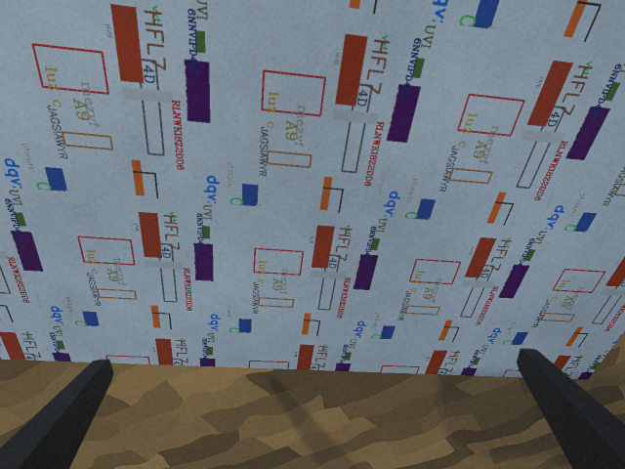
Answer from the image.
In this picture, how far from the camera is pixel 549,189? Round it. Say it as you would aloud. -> Fourteen centimetres
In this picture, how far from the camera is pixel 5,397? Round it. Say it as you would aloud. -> Eighteen centimetres
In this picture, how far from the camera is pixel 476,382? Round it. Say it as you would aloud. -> Twenty centimetres
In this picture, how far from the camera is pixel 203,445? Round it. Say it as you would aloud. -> Twenty-one centimetres
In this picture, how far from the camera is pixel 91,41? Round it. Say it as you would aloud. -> Eleven centimetres
